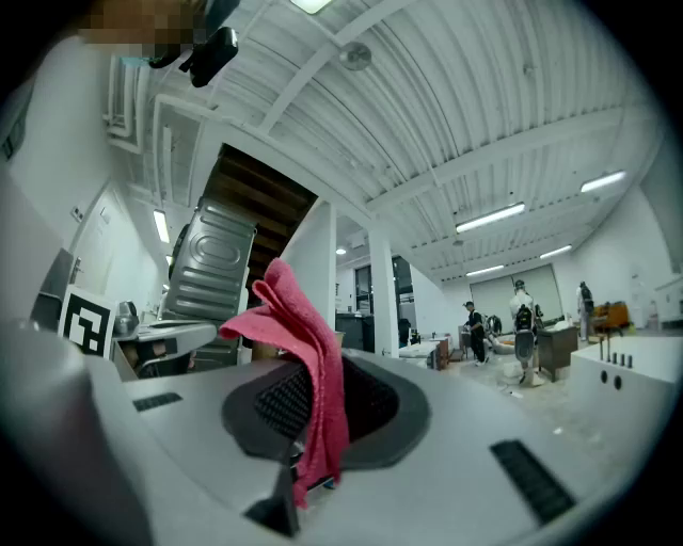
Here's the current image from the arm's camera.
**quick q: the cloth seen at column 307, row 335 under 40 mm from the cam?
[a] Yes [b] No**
[b]

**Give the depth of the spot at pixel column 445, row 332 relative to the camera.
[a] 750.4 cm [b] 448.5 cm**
[b]

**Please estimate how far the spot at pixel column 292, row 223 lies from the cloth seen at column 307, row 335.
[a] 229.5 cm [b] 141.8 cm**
[a]

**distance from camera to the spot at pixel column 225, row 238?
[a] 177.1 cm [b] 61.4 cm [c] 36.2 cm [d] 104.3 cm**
[d]

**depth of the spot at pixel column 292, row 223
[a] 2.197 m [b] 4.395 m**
[a]

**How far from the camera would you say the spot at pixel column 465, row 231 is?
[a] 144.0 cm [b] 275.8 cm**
[b]

